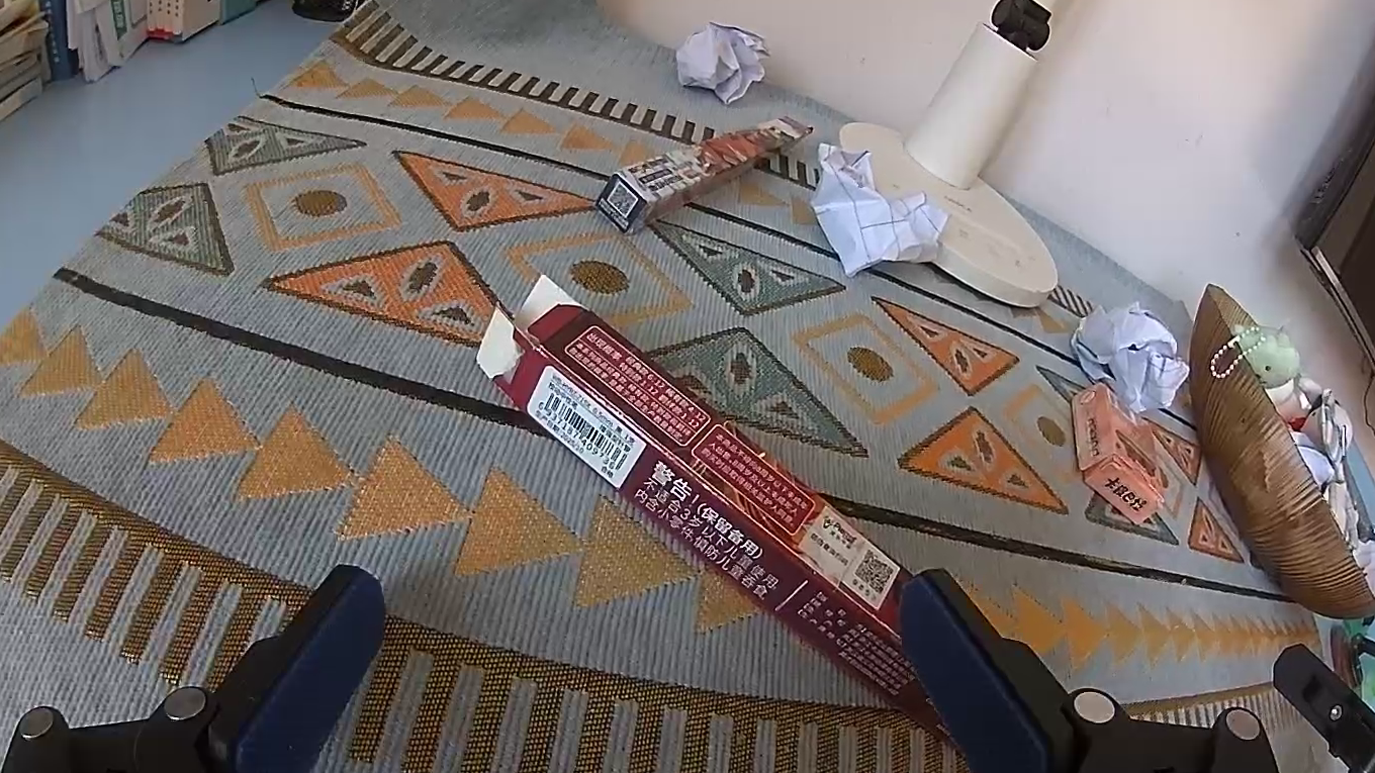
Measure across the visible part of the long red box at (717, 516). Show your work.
Physical size ≈ 2.8 cm
Opposite edges: (690, 551), (767, 455)
Size in the image = √((767 - 690)² + (551 - 455)²) = 123 px
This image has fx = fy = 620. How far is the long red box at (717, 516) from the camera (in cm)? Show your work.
Depth = focal length × physical size / size in the image = 620 × 2.8 / 123 = 14.1 cm
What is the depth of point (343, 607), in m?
0.089
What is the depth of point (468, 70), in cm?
28.1
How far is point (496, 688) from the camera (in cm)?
10.9
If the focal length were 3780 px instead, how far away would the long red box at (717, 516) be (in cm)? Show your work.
Depth = focal length × physical size / size in the image = 3780 × 2.8 / 123 = 86.0 cm
